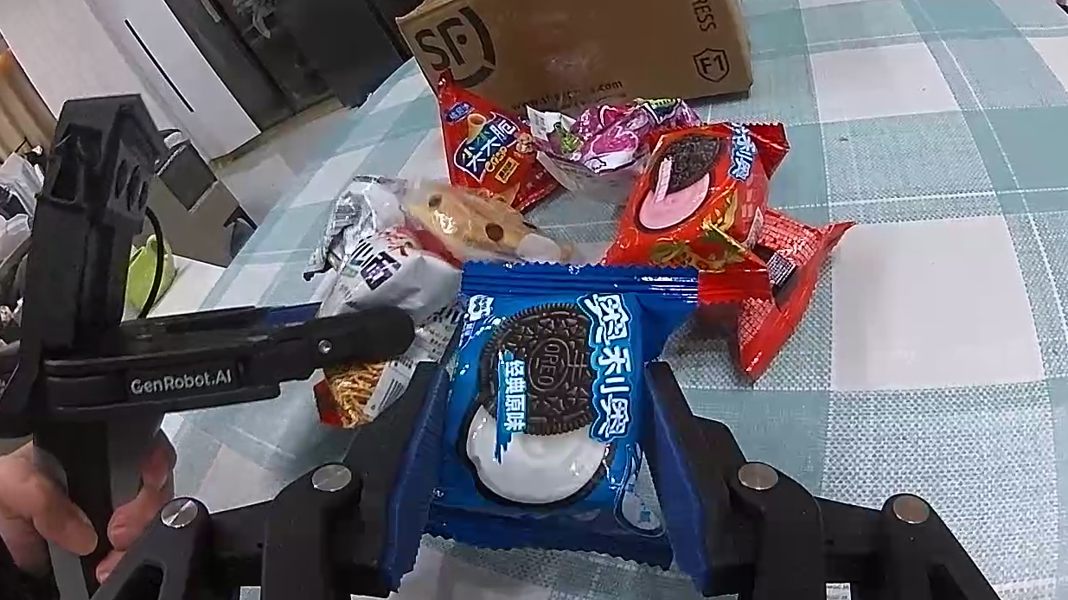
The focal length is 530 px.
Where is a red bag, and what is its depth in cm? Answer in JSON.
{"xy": [490, 154], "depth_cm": 27.7}
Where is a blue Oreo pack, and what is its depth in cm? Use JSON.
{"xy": [543, 415], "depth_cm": 10.1}
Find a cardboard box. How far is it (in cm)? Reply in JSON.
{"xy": [625, 2], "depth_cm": 25.1}
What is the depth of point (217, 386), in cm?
14.8
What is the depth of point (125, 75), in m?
2.63
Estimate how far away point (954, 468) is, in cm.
10.9
